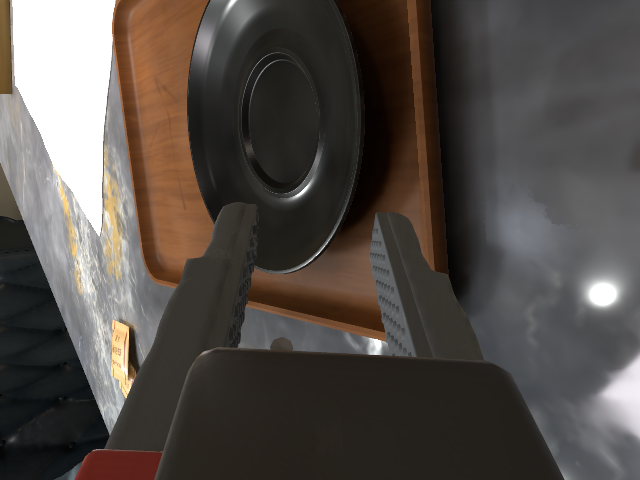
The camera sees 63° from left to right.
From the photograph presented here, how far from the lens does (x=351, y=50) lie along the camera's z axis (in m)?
0.20

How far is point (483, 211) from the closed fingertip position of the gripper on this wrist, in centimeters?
7.3

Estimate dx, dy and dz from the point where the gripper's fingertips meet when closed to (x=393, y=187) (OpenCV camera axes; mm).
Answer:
(34, -20, 60)

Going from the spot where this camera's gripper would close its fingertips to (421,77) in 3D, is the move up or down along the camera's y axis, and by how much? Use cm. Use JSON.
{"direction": "up", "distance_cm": 5.7}

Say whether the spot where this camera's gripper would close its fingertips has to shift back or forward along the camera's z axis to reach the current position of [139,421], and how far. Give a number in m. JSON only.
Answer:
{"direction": "back", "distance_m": 0.087}

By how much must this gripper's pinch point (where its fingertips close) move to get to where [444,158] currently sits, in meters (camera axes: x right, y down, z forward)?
(0.052, -0.030, 0.044)

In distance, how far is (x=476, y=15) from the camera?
192mm

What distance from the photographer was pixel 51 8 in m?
0.62

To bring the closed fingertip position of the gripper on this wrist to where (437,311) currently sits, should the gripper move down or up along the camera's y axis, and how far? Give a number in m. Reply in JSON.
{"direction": "down", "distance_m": 0.018}

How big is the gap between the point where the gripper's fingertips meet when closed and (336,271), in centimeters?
10.1

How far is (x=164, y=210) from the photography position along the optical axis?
0.43 meters

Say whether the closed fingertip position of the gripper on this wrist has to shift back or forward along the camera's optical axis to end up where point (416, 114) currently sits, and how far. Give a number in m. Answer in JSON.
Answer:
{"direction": "forward", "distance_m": 0.029}

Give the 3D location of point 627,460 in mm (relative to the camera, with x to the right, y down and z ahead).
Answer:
(101, 73, 173)

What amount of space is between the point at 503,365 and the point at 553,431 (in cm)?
2.8

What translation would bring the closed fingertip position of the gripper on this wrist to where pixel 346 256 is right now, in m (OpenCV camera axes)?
(0.015, 0.011, 0.091)

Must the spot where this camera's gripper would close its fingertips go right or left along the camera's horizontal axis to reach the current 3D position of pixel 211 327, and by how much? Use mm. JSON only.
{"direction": "left", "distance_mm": 20}

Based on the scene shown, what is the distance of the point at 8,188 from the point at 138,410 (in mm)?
1358

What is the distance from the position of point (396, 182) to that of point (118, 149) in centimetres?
37.0

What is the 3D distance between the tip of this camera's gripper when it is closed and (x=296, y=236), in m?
0.10

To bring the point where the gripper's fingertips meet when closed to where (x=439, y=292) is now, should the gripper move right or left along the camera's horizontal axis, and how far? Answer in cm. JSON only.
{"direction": "right", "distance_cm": 3.0}
